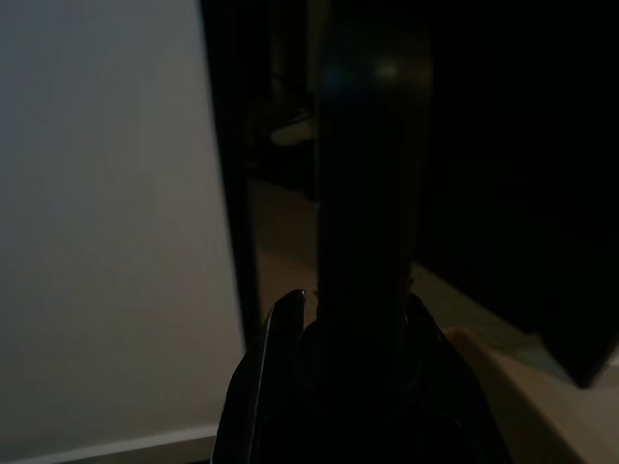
From the camera, how far is pixel [111, 226] in m?
0.536
Check which of pixel [539, 379] and pixel [456, 353] is farther from the camera.
pixel [539, 379]
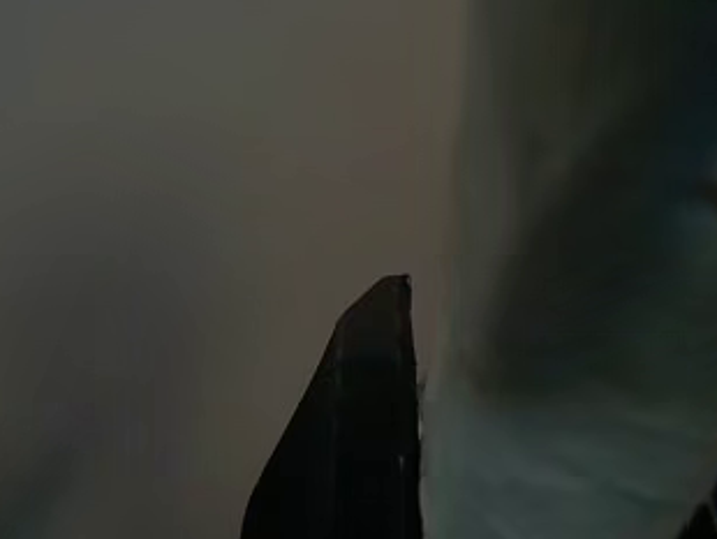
From the camera, how far is pixel [355, 452] in m?
0.074
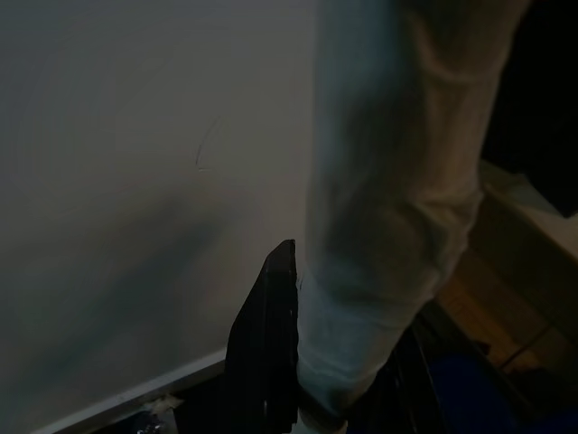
From the camera, how far is pixel [313, 388] in m?
0.067
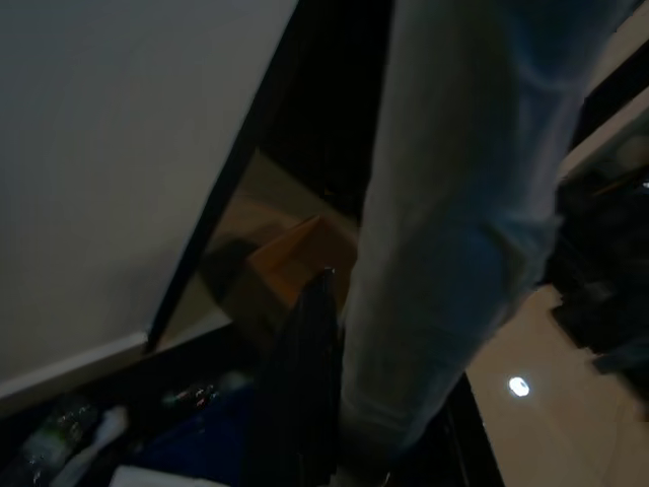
From the camera, how far is pixel [214, 171] in m?
0.496
